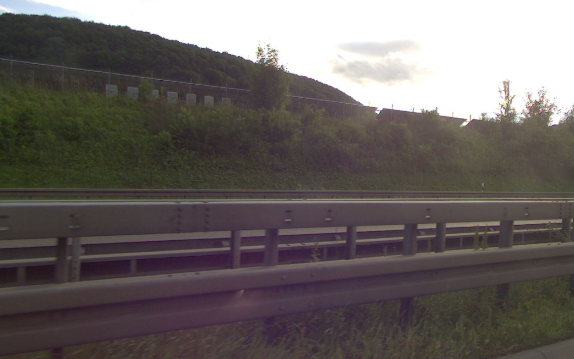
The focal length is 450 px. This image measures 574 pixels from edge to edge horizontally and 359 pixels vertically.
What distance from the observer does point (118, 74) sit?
31690 mm

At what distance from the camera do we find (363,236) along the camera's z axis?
17.0ft

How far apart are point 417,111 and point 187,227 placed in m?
38.8

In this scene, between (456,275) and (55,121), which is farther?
(55,121)

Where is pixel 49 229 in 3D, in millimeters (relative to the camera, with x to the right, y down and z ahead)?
(-1303, 263, 2649)

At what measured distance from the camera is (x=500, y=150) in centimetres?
3985

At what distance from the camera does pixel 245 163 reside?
91.5 ft

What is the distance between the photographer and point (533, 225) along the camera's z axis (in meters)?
6.55

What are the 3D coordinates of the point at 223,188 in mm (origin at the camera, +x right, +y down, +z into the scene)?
(-3008, 400, 22389)

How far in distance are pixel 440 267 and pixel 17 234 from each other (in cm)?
298

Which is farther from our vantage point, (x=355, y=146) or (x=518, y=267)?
(x=355, y=146)

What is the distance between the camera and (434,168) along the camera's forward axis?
113 feet

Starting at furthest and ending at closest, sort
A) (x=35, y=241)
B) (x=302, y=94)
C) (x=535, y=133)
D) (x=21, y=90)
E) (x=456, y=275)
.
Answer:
(x=535, y=133)
(x=302, y=94)
(x=21, y=90)
(x=456, y=275)
(x=35, y=241)

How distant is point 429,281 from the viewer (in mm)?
3614

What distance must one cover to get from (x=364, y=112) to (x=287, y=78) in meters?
6.78

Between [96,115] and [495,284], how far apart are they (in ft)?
87.1

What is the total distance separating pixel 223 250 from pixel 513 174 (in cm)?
3964

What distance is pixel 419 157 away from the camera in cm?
3411

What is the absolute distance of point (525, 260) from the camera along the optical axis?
13.6ft

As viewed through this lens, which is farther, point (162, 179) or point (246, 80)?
point (246, 80)

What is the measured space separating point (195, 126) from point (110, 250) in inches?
912

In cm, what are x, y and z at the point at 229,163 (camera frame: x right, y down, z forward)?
(-336, -94, 2748)

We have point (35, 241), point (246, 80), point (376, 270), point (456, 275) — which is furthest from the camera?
point (246, 80)
